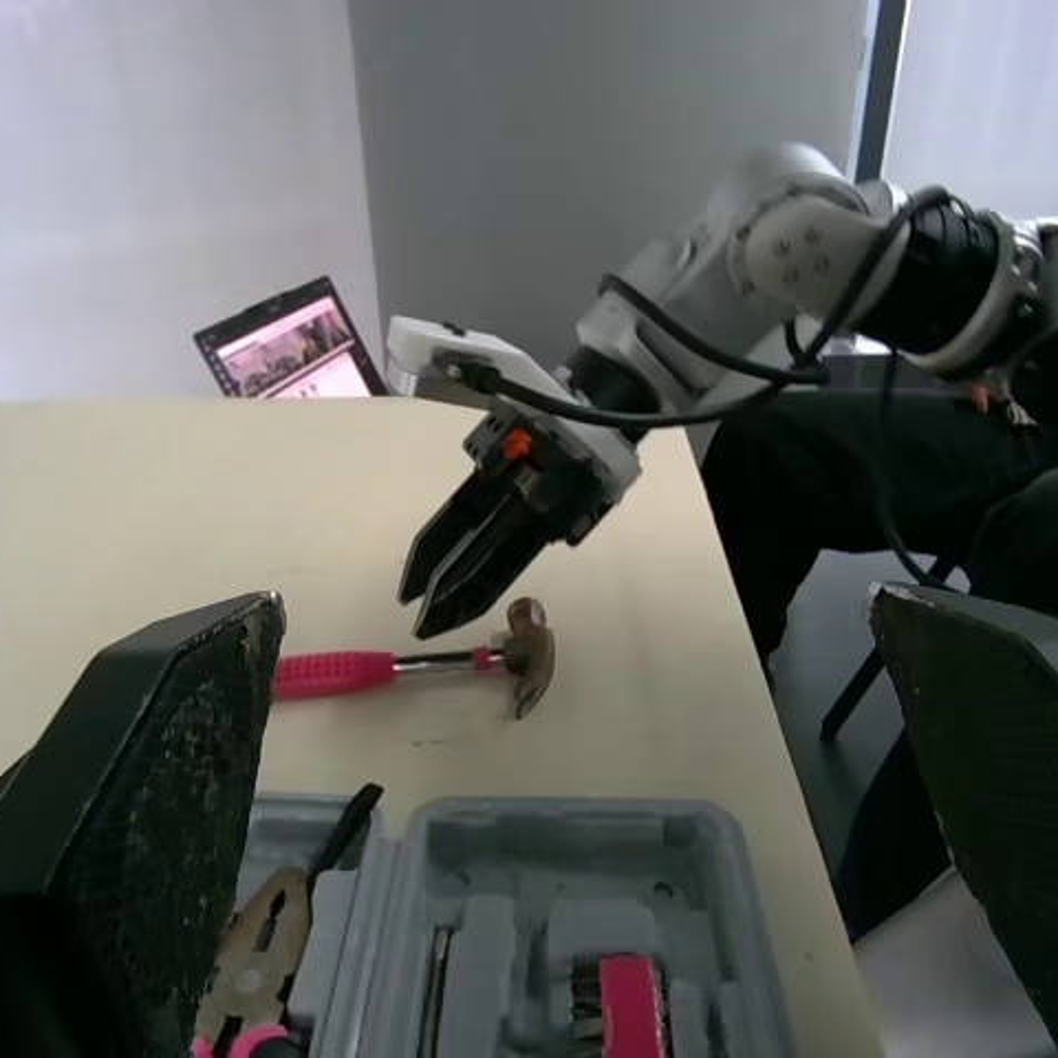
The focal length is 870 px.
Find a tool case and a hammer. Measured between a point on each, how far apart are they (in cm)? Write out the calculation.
Tool case: pixel (543, 887), depth: about 29.1 cm
Hammer: pixel (331, 673), depth: about 39.5 cm
Difference in the image plane: about 10.6 cm
Depth difference = 39.5 - 29.1 = 10.4 cm
Straight-line distance = sqrt(difference in the image plane^2 + depth difference^2) = sqrt(10.6^2 + 10.4^2) = 14.8 cm
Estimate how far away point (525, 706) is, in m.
0.381
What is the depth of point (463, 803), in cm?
30.8
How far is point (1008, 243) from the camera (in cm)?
32.6
